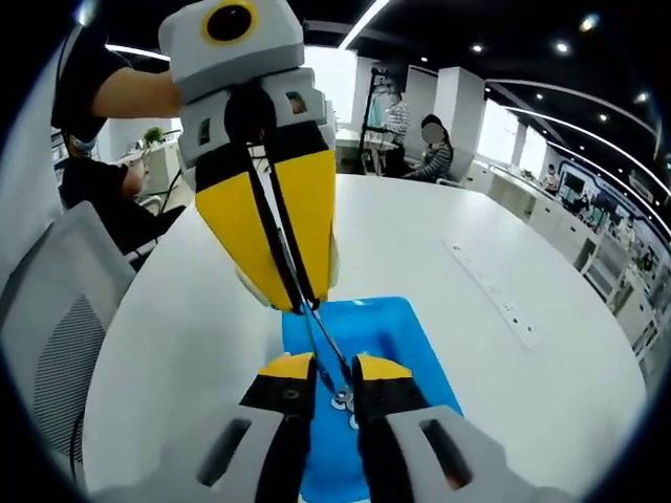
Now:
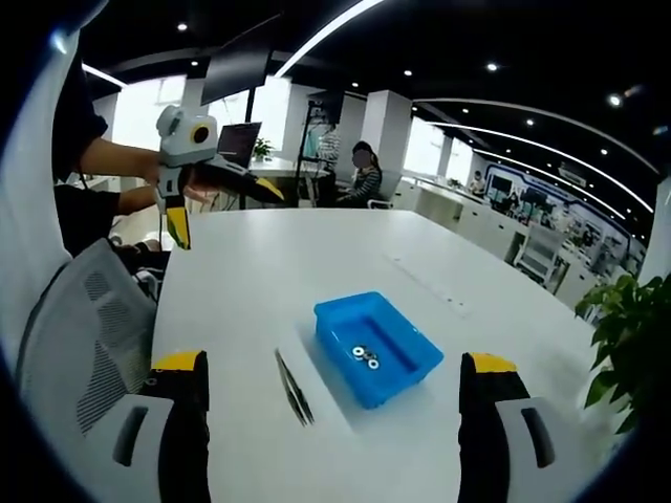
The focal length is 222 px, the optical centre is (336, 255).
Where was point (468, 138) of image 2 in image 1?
[542, 129]
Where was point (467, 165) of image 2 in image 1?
[540, 156]
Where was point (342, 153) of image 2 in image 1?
[412, 128]
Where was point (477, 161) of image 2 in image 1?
[551, 155]
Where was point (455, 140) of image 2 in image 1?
[529, 129]
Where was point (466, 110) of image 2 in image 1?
[540, 96]
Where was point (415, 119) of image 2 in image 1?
[489, 102]
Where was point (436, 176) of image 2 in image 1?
[510, 165]
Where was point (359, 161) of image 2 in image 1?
[429, 137]
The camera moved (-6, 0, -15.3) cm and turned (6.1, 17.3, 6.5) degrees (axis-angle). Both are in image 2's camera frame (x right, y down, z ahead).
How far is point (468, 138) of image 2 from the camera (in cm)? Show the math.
In image 1: (542, 129)
Lens distortion: too large to triangulate
Depth ≈ 511.5 cm
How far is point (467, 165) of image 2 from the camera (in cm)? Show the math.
In image 1: (540, 156)
Lens distortion: too large to triangulate
Depth ≈ 579.2 cm
